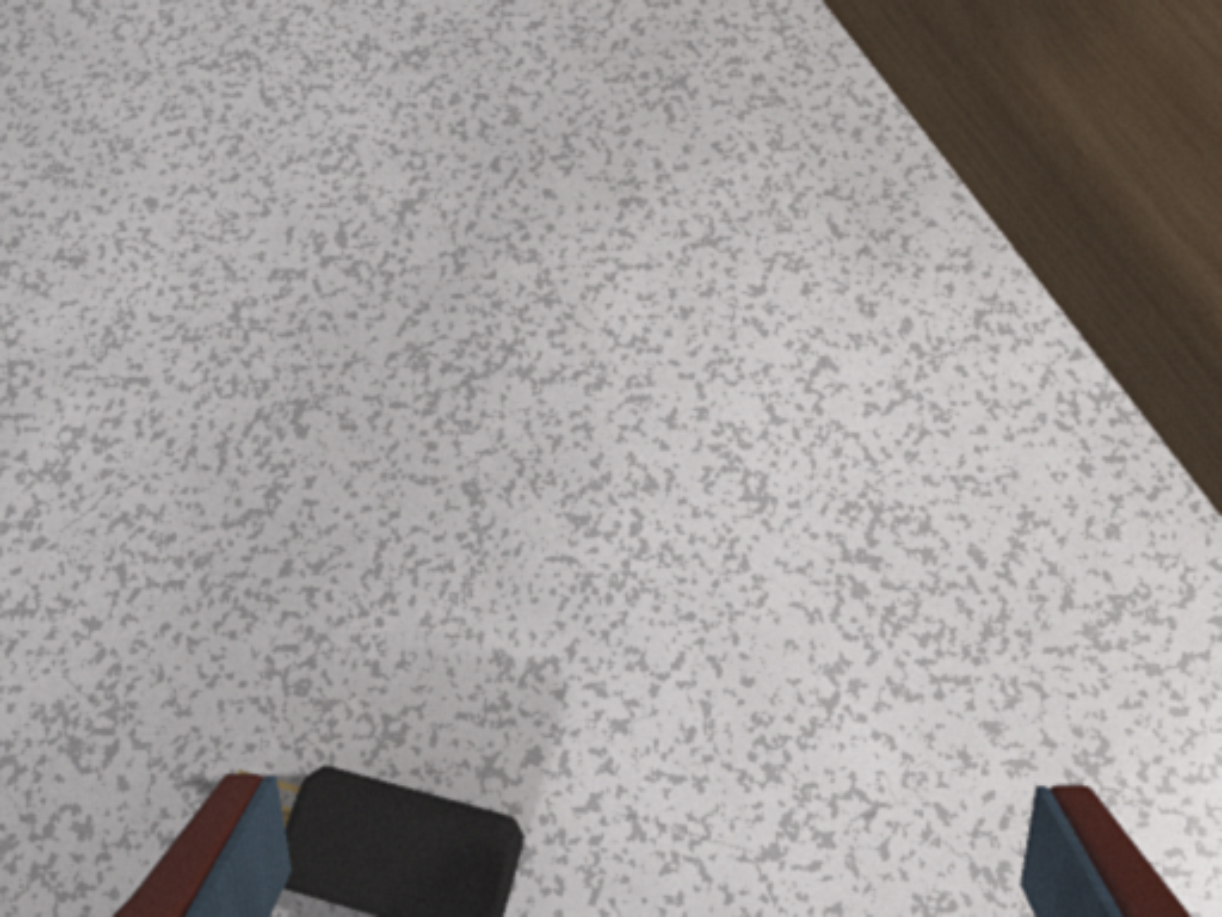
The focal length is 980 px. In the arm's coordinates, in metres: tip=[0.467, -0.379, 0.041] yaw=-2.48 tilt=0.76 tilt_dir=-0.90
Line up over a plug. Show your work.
Plug: at (397, 848)
Going straight down, the gripper lands at: (652, 855)
Offset right in the picture ≈ -0.052 m
Offset up in the picture ≈ 0.000 m
Picture right, in the arm's axes = (cos(yaw), sin(yaw)) = (cos(-2.48), sin(-2.48)) = (-0.789, -0.614)
Picture up, in the arm's axes = (-sin(yaw), cos(yaw)) = (0.614, -0.789)
Move = offset right × picture right + offset up × picture up = -0.052 × (-0.789, -0.614) + 0.000 × (0.614, -0.789) = (0.041, 0.032) m
Target = tip + move = (0.467, -0.379) + (0.041, 0.032) = (0.508, -0.347) m
Length of the move = √(0.041² + 0.032²) = 0.052 m
Already lined up (within 0.02 m)? 0.052 ≥ 0.02, so no
